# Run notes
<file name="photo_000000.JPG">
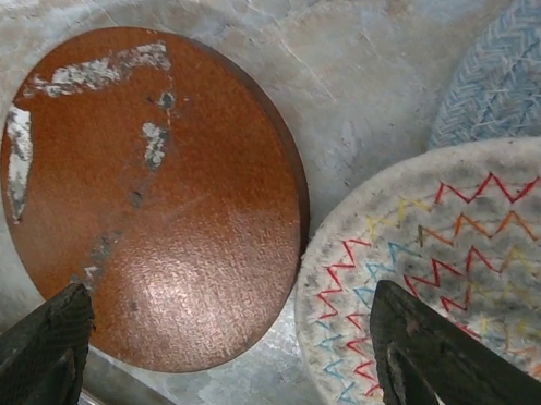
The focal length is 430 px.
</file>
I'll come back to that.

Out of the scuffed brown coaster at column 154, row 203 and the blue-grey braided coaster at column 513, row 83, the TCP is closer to the scuffed brown coaster.
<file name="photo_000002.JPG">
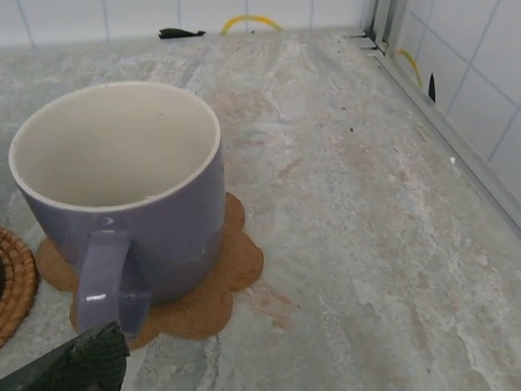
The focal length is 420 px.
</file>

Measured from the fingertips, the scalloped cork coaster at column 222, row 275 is 15.7 centimeters away.
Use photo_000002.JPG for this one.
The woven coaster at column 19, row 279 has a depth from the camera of 22.5 centimeters.
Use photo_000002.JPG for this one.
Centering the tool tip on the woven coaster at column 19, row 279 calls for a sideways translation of 16.4 centimeters left.
